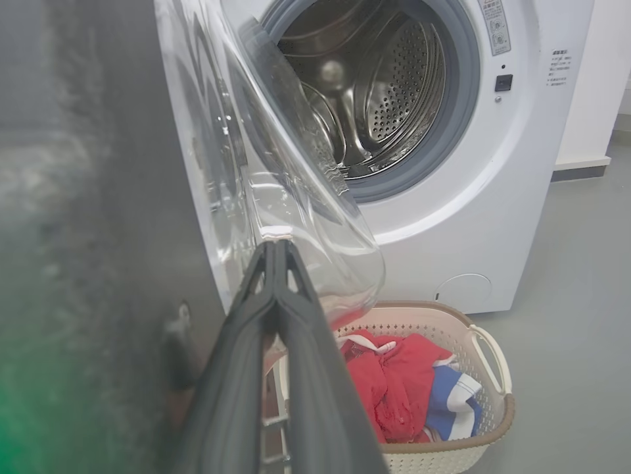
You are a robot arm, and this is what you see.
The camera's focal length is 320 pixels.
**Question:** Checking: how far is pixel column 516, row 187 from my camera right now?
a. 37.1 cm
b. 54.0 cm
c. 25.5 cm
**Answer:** b. 54.0 cm

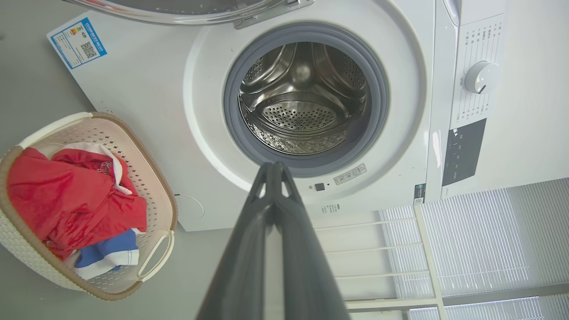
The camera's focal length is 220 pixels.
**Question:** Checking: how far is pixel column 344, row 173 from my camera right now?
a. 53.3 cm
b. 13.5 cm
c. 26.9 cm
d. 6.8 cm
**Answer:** a. 53.3 cm

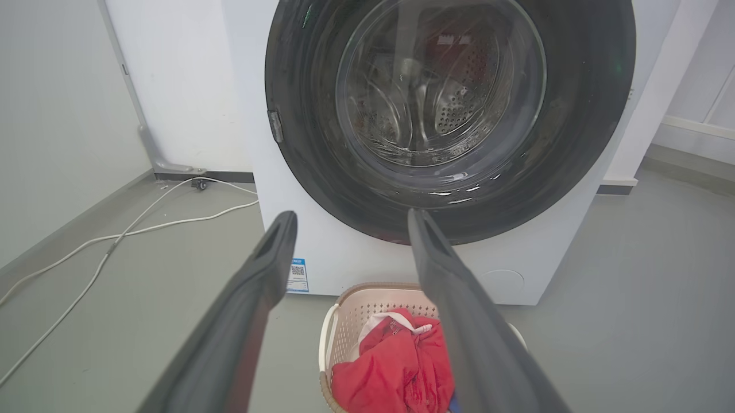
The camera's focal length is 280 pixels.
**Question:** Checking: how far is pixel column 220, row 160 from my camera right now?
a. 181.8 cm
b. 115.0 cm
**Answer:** b. 115.0 cm

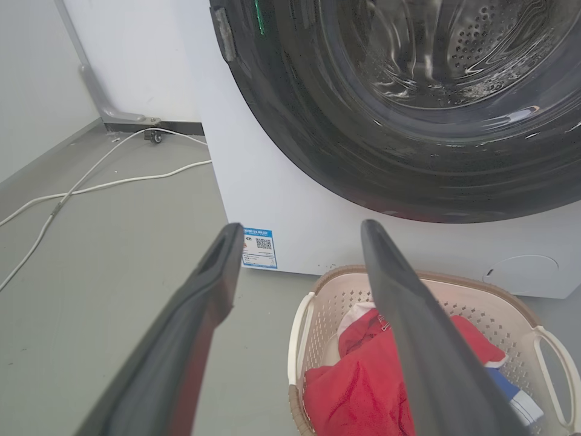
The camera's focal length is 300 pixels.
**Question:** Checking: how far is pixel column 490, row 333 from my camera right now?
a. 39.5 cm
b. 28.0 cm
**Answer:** a. 39.5 cm

